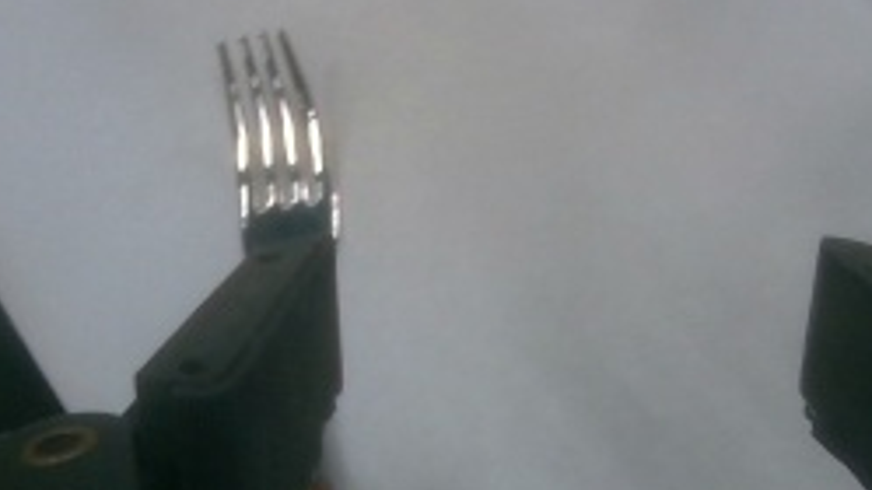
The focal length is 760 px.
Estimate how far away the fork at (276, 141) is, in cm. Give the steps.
Real span ~ 2.3 cm
Edges: (234, 147), (321, 135)
Apparent span = sqrt((321 - 234)**2 + (147 - 135)**2) = 88 px
Distance from the camera = focal length * real span / apparent span = 760 * 2.3 / 88 = 19.9 cm
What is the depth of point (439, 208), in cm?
18.9
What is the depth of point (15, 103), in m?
0.207
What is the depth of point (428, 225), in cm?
18.8
